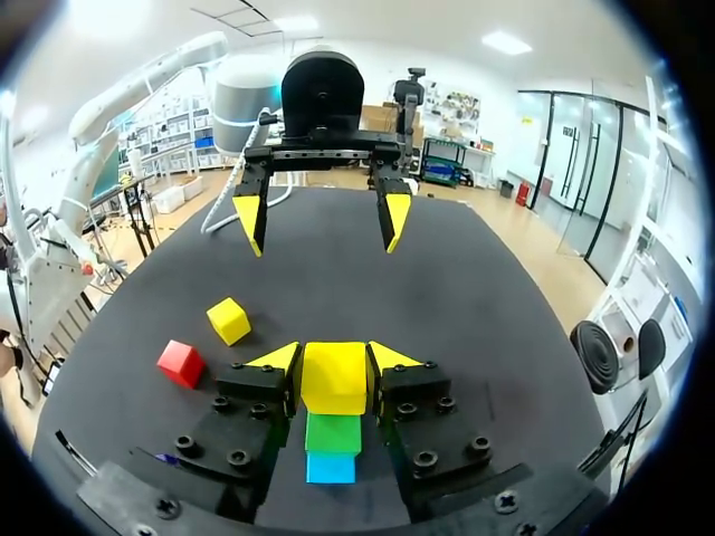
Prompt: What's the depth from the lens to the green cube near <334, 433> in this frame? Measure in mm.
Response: 101 mm.

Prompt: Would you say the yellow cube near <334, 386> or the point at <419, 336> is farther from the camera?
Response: The point at <419, 336>.

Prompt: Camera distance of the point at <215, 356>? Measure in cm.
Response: 19.2 cm.

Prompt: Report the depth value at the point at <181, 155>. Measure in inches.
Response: 143.4 in.

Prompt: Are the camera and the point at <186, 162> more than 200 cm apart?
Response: Yes.

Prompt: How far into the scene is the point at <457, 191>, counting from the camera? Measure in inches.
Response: 130.5 in.

